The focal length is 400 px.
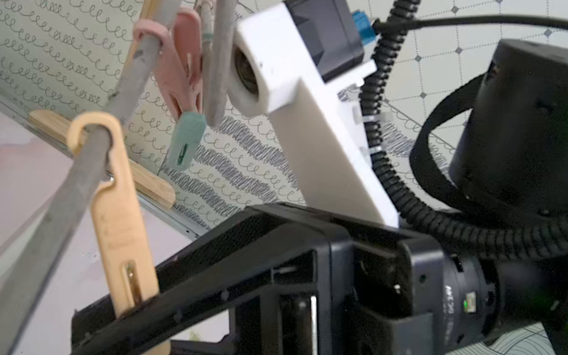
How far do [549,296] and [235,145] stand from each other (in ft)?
1.344

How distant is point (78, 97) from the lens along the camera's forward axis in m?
0.552

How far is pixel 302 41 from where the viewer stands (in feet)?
0.449

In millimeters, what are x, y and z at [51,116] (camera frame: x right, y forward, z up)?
(-337, 546, 83)

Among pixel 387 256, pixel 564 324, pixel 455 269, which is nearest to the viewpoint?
pixel 387 256

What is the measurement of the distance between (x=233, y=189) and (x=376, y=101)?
1.407 ft

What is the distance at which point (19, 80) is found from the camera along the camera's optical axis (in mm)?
557

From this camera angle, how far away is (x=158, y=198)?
0.534m

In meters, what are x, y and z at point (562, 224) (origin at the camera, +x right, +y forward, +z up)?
(0.093, 0.144, -0.014)

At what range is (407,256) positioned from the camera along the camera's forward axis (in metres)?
0.117

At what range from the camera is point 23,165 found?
44.9cm

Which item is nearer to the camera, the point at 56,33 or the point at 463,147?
the point at 463,147

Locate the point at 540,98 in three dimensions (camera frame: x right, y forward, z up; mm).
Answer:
(88, 144, 26)

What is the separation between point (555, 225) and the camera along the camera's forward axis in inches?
5.71

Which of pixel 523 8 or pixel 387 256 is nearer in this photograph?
pixel 387 256

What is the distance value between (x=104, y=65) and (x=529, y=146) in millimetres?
518

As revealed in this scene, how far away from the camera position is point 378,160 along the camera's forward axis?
0.514 ft

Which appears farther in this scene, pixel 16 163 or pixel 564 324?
pixel 16 163

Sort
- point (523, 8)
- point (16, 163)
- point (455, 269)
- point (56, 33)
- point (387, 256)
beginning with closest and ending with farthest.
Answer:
1. point (387, 256)
2. point (455, 269)
3. point (523, 8)
4. point (16, 163)
5. point (56, 33)

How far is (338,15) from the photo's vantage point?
143mm

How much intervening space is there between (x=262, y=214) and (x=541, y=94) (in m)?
0.108

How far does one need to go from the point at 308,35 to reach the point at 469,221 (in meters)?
0.096

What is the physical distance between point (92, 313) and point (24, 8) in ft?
1.775
